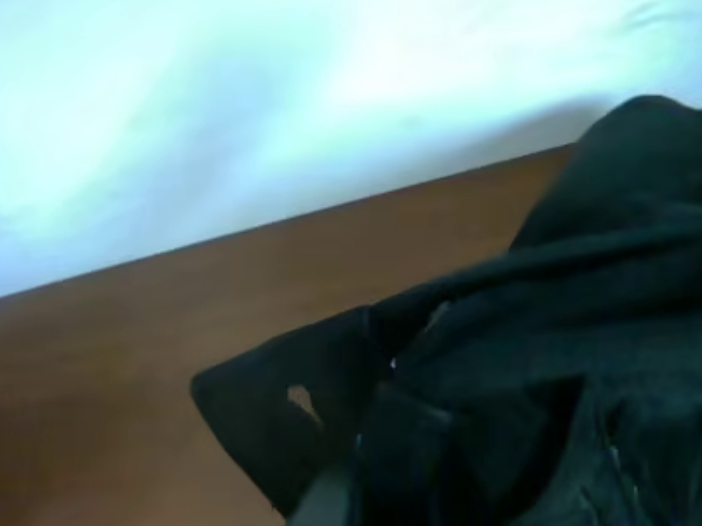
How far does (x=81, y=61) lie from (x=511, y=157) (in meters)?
0.394

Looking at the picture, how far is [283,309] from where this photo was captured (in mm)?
599

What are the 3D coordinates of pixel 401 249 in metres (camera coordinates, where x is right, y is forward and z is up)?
(0.053, 0.574, 0.013)

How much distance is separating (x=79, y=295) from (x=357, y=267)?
0.367 meters

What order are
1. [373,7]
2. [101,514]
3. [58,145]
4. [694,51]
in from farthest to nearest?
[101,514] > [58,145] > [694,51] > [373,7]

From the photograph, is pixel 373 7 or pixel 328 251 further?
pixel 328 251

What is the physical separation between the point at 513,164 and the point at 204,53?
0.310 m

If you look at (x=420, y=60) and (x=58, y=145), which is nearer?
(x=420, y=60)

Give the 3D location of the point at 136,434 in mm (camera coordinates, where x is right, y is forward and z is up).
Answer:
(-221, 604, -178)

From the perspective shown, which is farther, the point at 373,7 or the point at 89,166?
the point at 89,166

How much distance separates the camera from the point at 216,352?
607mm

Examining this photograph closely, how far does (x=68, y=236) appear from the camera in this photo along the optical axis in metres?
0.662

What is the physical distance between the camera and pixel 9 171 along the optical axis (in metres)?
0.559

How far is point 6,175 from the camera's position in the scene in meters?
0.564

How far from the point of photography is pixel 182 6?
1.329ft

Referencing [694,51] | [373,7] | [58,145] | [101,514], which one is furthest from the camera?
[101,514]

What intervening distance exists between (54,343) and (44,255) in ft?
0.350

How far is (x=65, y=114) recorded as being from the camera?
494mm

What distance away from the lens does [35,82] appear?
1.515 feet

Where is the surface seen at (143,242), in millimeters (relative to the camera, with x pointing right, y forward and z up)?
(-241, 682, 24)

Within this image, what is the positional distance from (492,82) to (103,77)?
319 mm

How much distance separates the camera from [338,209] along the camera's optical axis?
623mm

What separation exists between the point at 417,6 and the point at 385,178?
0.210m
